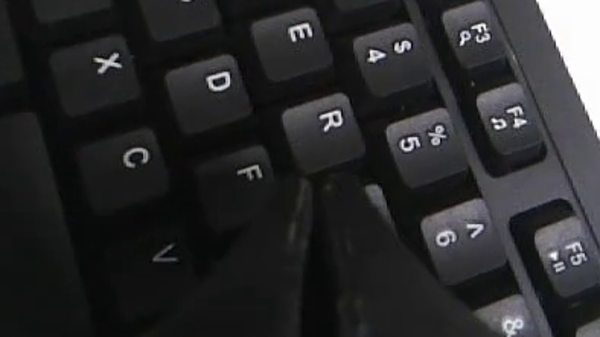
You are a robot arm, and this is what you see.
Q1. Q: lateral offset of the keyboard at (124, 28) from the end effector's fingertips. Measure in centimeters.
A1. left by 3.7 cm

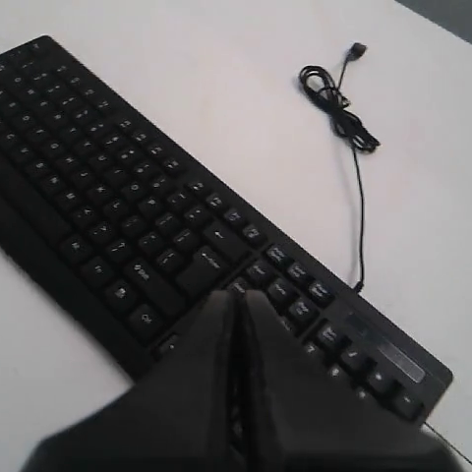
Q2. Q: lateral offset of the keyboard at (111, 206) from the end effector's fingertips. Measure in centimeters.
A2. left by 8.1 cm

